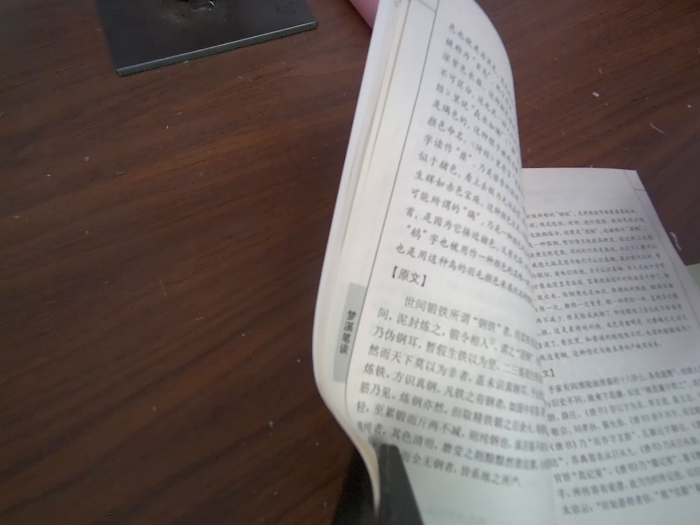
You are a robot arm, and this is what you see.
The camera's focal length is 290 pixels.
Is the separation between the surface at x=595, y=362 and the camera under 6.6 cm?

Nope.

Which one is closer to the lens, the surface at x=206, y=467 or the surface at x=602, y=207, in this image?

The surface at x=206, y=467.

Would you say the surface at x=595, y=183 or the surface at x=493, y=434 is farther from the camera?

The surface at x=595, y=183.

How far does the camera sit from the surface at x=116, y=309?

16 cm.

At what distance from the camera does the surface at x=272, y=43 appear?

23 cm.

